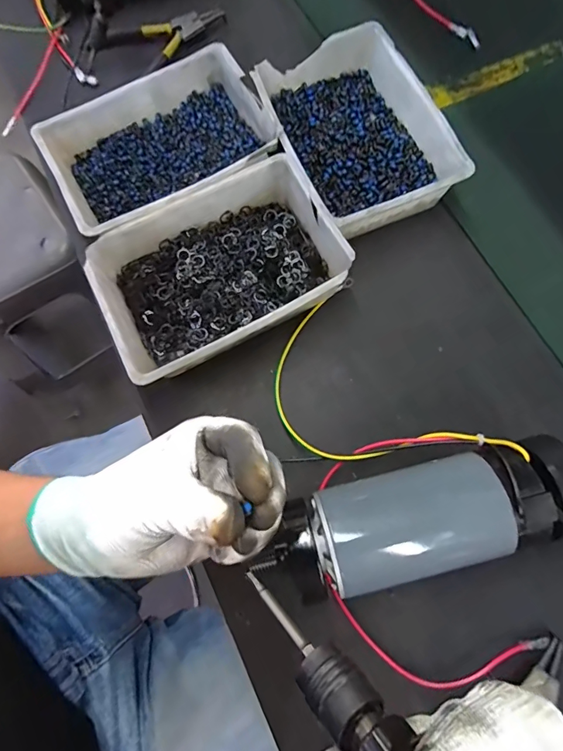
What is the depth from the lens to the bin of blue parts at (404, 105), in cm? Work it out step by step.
Opposite edges: (321, 43), (425, 210)
Real span across the view ≈ 19.2 cm
Span in pixels = √((425 - 321)² + (210 - 43)²) = 197 px
Focal length ≈ 420 px
Distance = focal length × real span / span in pixels = 420 × 19.2 / 197 = 40.9 cm
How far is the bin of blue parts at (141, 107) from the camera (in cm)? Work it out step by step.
Opposite edges: (58, 188), (257, 97)
Real span across the view ≈ 21.5 cm
Span in pixels = √((257 - 58)² + (188 - 97)²) = 219 px
Distance = focal length × real span / span in pixels = 420 × 21.5 / 219 = 41.2 cm
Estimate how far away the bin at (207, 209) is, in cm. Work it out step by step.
Opposite edges: (106, 322), (329, 215)
Real span across the view ≈ 21.9 cm
Span in pixels = √((329 - 106)² + (322 - 215)²) = 247 px
Distance = focal length × real span / span in pixels = 420 × 21.9 / 247 = 37.2 cm
